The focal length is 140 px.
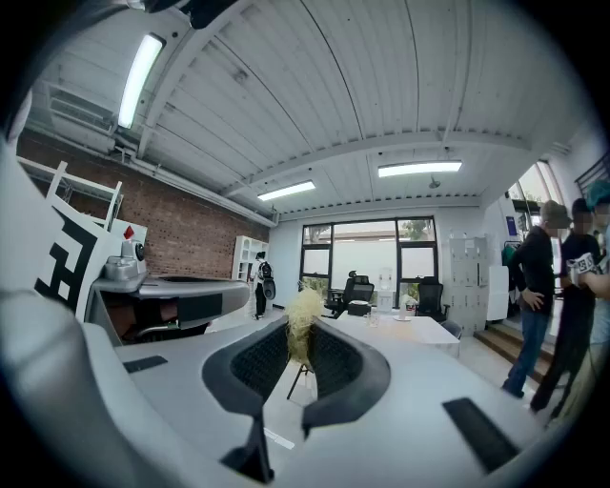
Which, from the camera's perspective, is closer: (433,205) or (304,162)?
(304,162)

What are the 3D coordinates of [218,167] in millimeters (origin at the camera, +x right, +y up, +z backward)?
(-1532, 1490, -2278)

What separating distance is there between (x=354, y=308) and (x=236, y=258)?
10.066ft

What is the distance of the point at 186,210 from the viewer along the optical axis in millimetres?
2472

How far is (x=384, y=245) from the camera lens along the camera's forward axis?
3242 millimetres

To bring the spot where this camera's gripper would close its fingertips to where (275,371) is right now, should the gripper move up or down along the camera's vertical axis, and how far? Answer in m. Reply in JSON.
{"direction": "down", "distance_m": 0.033}

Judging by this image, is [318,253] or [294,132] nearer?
[294,132]

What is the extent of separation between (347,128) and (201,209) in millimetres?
3138

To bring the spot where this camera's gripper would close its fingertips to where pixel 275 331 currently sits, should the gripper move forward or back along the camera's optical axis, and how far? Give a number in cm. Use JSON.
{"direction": "back", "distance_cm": 2.1}

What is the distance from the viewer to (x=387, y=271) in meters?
2.681

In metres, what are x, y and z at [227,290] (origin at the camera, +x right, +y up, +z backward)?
(-0.065, -0.038, -0.116)

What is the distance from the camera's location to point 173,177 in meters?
1.966

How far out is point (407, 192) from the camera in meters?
2.563

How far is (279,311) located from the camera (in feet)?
12.288

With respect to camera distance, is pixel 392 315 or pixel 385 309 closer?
pixel 392 315

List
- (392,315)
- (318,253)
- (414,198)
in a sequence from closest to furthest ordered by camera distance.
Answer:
(392,315) → (414,198) → (318,253)

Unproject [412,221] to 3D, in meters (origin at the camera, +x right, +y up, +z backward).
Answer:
(2.701, 0.615, -2.962)

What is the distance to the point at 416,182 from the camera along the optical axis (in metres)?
2.199

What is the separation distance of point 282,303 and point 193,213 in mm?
3228

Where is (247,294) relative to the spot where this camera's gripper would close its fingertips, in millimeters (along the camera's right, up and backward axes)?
(-47, 5, -31)

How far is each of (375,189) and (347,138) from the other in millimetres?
1431

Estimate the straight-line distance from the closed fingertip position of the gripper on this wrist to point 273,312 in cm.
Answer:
390.2

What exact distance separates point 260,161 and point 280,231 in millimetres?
2510

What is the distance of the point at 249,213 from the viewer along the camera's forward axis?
3.597 meters

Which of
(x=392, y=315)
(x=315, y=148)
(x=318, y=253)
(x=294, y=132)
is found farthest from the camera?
(x=318, y=253)

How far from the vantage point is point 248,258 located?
3.633 meters

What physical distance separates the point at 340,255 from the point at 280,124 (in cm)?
318.5
